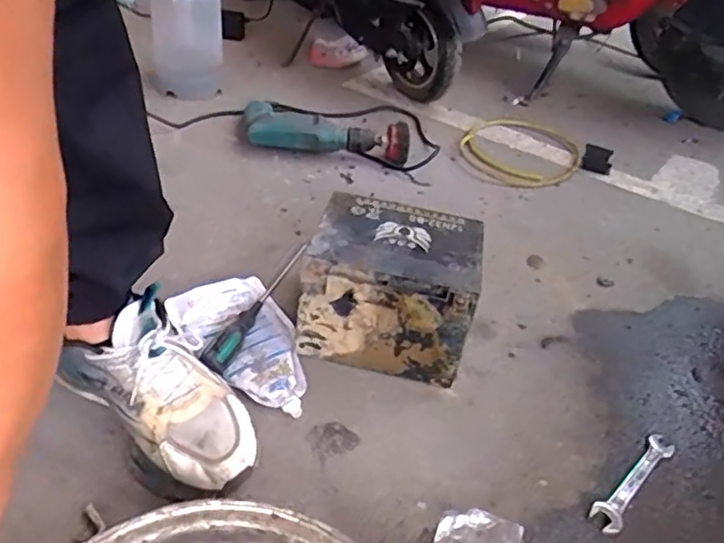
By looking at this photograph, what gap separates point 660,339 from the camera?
2.278ft

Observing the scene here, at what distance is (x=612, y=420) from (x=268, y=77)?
1075 mm

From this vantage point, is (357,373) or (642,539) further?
(357,373)

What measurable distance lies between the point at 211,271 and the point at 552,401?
42.7 centimetres

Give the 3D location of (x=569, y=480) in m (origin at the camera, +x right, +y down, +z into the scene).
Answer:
(0.185, 0.186, 0.552)

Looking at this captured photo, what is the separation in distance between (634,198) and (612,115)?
244 millimetres

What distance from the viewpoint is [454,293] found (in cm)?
57.5

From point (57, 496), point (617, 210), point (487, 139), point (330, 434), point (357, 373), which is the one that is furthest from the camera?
point (487, 139)

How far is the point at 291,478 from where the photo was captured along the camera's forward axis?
55.8 centimetres

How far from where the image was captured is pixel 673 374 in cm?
65.0

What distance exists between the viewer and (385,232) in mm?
645

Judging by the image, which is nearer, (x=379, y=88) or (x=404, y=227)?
(x=404, y=227)

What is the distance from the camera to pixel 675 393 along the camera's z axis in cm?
63.3

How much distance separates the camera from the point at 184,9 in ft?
3.39

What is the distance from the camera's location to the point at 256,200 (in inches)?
35.19

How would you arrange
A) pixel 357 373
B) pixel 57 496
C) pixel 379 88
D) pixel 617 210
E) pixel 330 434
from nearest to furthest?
pixel 57 496, pixel 330 434, pixel 357 373, pixel 617 210, pixel 379 88

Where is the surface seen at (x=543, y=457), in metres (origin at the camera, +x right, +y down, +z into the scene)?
(0.168, 0.173, 0.574)

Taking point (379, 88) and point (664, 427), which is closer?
point (664, 427)

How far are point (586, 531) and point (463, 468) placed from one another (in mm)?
113

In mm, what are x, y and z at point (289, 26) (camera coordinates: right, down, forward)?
(-155, -526, 1328)

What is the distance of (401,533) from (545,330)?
0.31 metres

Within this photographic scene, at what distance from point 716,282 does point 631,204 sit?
208 millimetres

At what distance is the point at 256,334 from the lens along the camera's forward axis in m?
0.67
